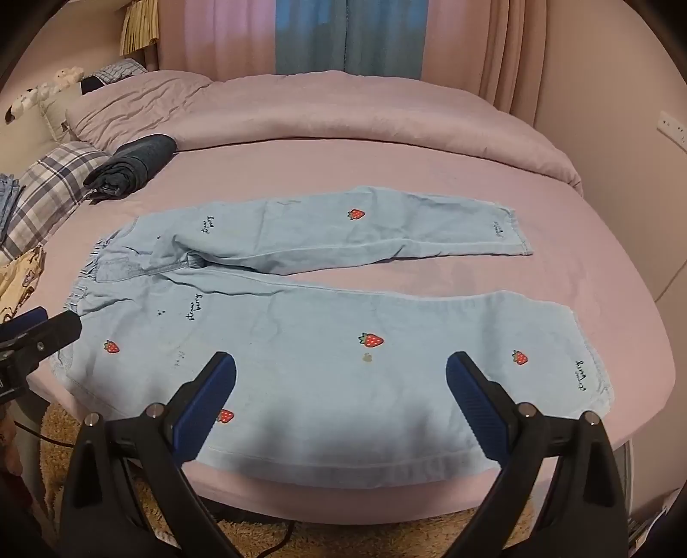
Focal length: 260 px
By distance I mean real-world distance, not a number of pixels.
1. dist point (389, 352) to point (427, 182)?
approximately 35.8 centimetres
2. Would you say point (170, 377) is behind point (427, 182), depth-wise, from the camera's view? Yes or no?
no
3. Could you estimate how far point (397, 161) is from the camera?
approximately 51.4 centimetres
